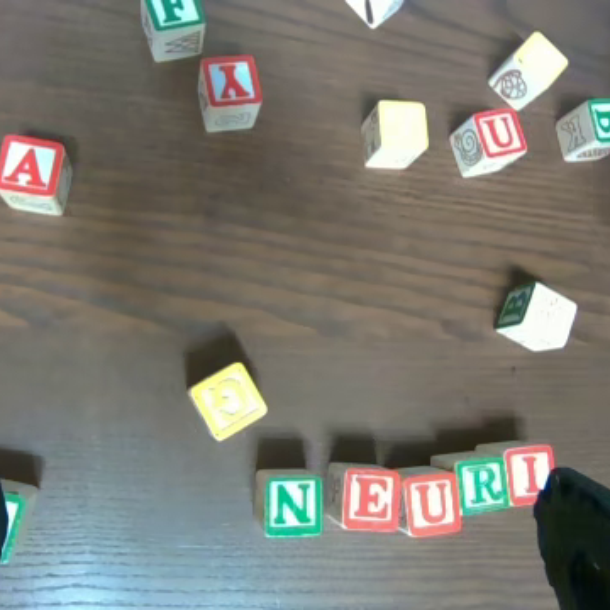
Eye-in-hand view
Which way should the wrist shift in the image, left or right, to go from hovering above the yellow-sided cube @ [226, 399] to hovering above the yellow cube @ [536, 65]?
right
In a mirror-image copy of this picture, where would the yellow cube @ [536, 65] be relative to the yellow-sided cube @ [226, 399]: left or right?
left
Scanning the gripper left-to-right across the camera view, does it line up with the red-edged cube @ [34, 177] before or after crossing where it is now?
before
